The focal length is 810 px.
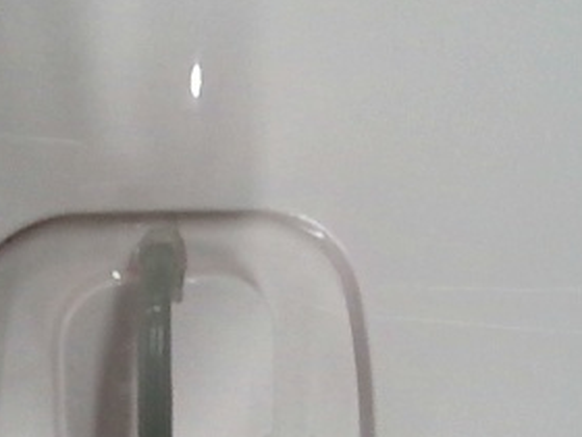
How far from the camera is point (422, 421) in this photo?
191 millimetres

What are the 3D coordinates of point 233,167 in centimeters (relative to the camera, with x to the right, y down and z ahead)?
(-1.3, -1.1, 17.6)

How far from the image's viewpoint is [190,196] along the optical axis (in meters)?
0.174

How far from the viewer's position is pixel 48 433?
0.550 ft

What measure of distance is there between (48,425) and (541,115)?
13.3cm

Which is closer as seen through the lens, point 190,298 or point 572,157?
point 190,298

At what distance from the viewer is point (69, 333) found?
0.551ft

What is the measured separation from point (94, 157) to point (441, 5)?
0.278ft

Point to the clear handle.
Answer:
[159, 358]

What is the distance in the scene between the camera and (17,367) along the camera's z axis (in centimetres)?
16.7

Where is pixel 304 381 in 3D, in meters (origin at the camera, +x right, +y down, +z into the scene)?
(0.003, 0.038, 0.184)

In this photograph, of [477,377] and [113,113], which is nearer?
[113,113]

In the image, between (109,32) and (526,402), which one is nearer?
(109,32)

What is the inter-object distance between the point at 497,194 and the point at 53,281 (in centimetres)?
10.4

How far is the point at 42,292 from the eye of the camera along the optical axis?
0.549 feet

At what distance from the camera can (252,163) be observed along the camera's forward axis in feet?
0.582

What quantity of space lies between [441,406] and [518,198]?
0.171 ft

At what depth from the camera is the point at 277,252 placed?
0.181 m
